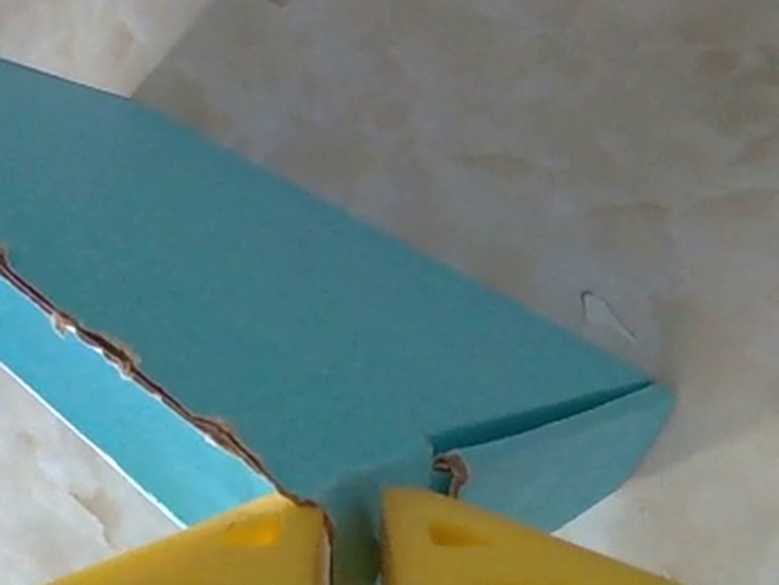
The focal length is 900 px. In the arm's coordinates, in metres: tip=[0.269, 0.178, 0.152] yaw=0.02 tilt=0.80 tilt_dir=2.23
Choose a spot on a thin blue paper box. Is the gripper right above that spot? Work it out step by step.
Thin blue paper box: at (242, 342)
Where the gripper would land: (541, 465)
Gap right in the picture ≈ -0.022 m
Gap up in the picture ≈ 0.019 m
Picture right, in the arm's axes = (cos(yaw), sin(yaw)) = (cos(0.02), sin(0.02)) = (1.000, 0.020)
Picture up, in the arm's axes = (-sin(yaw), cos(yaw)) = (-0.020, 1.000)
Move = gap right × picture right + gap up × picture up = -0.022 × (1.000, 0.020) + 0.019 × (-0.020, 1.000) = (-0.022, 0.019) m
New position = tip + move = (0.269, 0.178) + (-0.022, 0.019) = (0.247, 0.197) m
Distance to move = √((-0.022)² + 0.019²) = 0.029 m
Lined up (within 0.02 m)? 0.029 ≥ 0.02, so no
